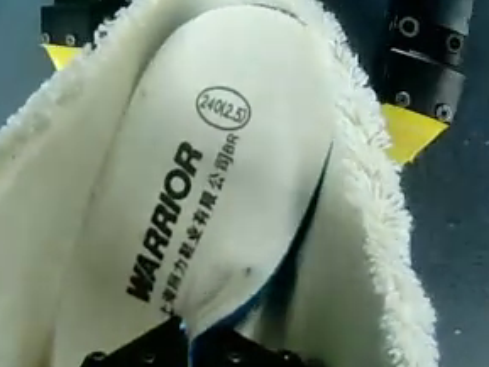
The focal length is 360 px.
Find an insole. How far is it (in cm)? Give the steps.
Location: (203, 193)
Opposite edges: (90, 201), (271, 276)
Size in the image = sqrt((271 - 90)^2 + (276 - 201)^2) = 196 px
Real size ≈ 6.1 cm
Distance = focal length * real size / size in the image = 360 * 6.1 / 196 = 11.2 cm
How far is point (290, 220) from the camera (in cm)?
9.7
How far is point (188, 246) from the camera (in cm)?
10.7
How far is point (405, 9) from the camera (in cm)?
6.4
